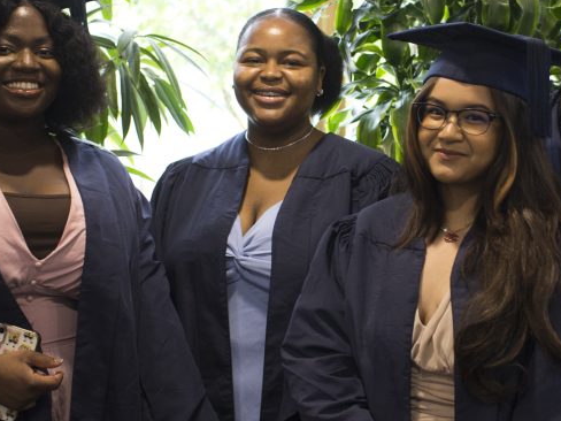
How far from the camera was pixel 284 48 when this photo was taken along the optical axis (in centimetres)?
235

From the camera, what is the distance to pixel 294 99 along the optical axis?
2.36 m

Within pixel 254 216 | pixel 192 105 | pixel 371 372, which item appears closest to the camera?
pixel 371 372

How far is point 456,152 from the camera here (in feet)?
6.20

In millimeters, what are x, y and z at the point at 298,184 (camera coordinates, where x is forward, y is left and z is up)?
(2331, -37, 54)

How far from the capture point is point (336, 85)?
8.24 feet

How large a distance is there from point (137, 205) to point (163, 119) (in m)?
0.98

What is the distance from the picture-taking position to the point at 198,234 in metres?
2.33

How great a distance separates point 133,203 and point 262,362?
0.42 m

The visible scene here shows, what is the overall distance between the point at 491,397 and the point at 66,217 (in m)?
0.88

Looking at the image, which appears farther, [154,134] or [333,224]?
[154,134]

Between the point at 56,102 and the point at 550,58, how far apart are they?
3.23ft

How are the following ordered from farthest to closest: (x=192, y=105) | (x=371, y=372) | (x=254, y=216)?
(x=192, y=105) → (x=254, y=216) → (x=371, y=372)

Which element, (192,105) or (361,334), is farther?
(192,105)

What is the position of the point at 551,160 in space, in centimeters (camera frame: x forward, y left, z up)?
(216, -53, 10)

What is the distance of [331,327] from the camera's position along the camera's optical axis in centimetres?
194

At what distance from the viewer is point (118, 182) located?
2280 millimetres

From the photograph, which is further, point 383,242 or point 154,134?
point 154,134

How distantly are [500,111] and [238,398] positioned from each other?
837 mm

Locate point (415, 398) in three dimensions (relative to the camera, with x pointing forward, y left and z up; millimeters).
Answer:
(1874, -228, -317)

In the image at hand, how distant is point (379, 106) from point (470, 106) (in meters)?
1.03

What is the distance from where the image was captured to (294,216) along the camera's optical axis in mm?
2290

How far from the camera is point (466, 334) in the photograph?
179cm
